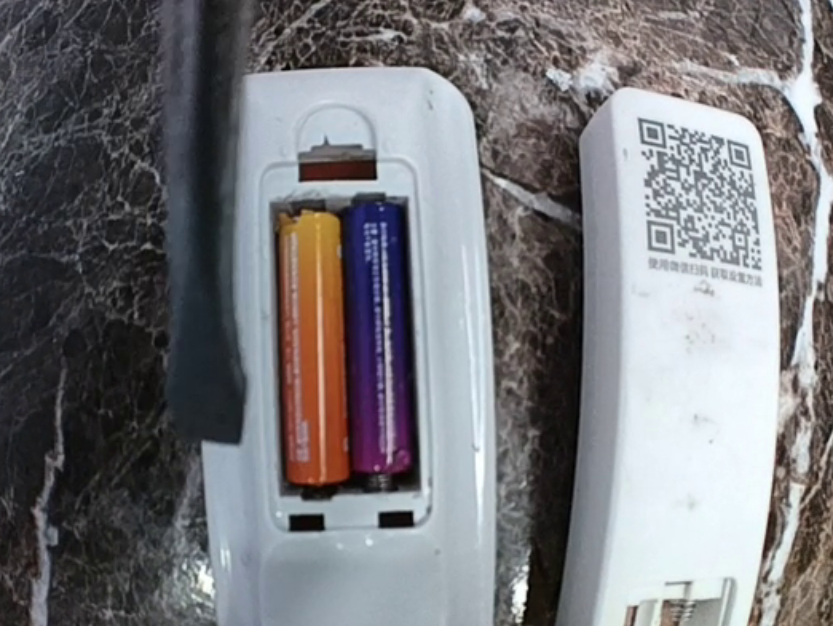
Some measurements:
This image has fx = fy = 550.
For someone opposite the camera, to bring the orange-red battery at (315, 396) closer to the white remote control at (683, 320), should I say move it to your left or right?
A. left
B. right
A
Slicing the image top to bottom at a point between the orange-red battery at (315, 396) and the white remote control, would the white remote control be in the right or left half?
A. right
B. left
A
